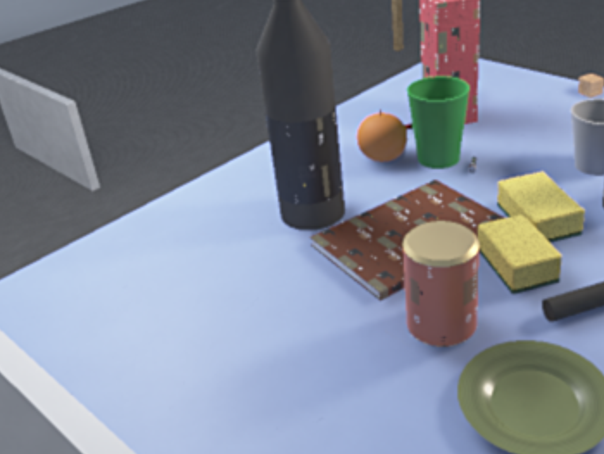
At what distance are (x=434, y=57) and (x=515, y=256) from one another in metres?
0.419

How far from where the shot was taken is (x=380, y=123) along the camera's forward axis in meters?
1.025

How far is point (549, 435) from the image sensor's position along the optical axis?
2.037ft

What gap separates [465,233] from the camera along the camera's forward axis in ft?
2.303

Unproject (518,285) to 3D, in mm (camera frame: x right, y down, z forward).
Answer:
(238, 64, 778)

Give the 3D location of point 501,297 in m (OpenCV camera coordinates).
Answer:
(0.220, 0.078, 0.783)

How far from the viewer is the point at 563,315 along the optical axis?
72.9 cm

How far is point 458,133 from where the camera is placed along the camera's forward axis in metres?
1.000

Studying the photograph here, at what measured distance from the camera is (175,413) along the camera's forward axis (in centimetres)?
70.5

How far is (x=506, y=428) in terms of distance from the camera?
0.629 metres

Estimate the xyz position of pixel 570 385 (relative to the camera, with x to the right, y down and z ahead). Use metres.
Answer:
(0.251, 0.148, 0.663)

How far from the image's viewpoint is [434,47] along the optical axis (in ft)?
3.504

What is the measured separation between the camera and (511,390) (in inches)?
26.29
